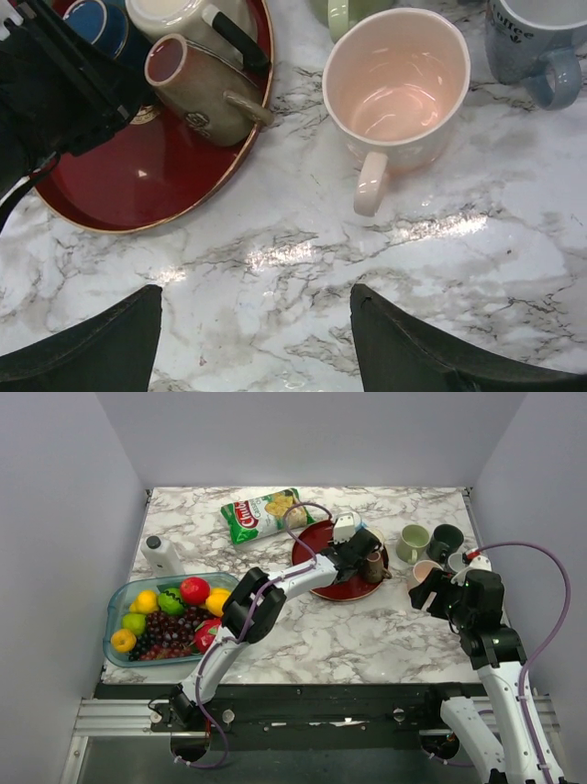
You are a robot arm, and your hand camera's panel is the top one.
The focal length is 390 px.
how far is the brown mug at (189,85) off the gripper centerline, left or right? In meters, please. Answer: Maybe 0.052 m left.
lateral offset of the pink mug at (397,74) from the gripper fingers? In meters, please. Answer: Should be 0.106 m right.
